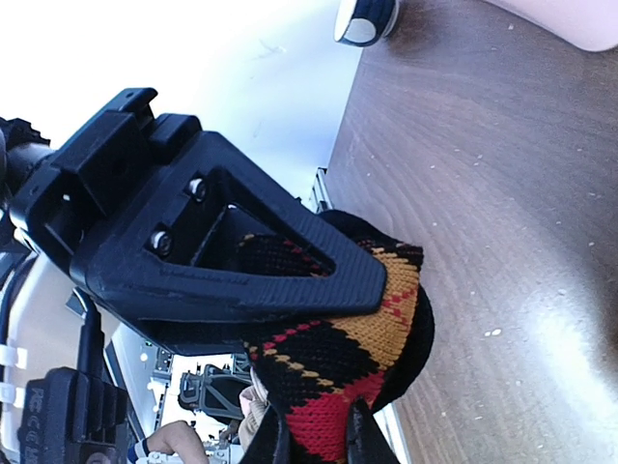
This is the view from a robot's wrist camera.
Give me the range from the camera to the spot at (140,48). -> Looks like 49.1 cm.
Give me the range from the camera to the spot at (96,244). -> Looks like 7.7 cm.
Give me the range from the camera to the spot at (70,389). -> Looks like 6.9 cm.
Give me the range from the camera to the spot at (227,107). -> Looks like 58.2 cm.
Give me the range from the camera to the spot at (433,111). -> Looks like 25.8 cm.
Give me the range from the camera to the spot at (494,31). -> Looks like 17.7 cm.
